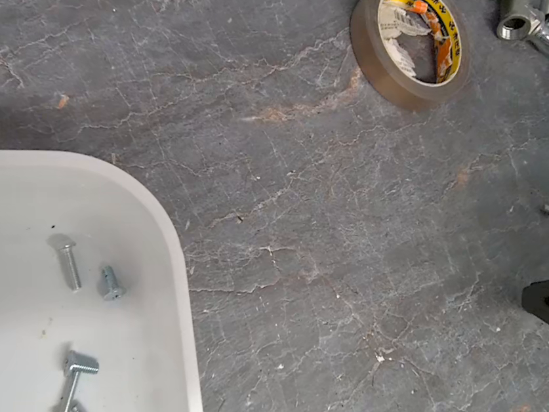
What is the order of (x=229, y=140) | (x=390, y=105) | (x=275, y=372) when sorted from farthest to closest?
(x=390, y=105), (x=229, y=140), (x=275, y=372)

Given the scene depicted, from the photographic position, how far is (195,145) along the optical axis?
0.867 ft

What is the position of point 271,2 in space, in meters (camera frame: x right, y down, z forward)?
(-0.003, -0.131, 0.314)

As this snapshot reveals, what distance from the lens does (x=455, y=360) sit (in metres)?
0.31

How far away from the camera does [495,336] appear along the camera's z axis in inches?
12.97

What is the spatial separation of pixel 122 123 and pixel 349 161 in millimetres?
153

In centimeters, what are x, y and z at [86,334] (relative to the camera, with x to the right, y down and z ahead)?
(-9.4, 6.1, 21.3)

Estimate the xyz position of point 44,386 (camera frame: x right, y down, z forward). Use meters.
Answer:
(-0.110, 0.081, 0.200)

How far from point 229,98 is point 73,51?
9.4cm

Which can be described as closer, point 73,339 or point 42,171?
point 42,171

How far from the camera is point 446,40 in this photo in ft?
1.14

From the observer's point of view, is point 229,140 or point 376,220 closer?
point 229,140

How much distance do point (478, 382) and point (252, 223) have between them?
7.70 inches

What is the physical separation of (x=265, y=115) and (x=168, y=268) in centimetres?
14.1

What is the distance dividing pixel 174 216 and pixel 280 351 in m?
0.10

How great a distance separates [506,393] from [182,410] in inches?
10.11

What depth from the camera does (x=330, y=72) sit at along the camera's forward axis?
0.32 m

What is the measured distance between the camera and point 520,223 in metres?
0.37

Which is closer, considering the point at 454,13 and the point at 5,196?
the point at 5,196

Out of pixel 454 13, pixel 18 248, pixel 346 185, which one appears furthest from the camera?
pixel 454 13

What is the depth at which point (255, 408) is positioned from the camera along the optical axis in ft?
0.79

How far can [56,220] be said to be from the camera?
0.21m

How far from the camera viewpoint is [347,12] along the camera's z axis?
0.34 meters
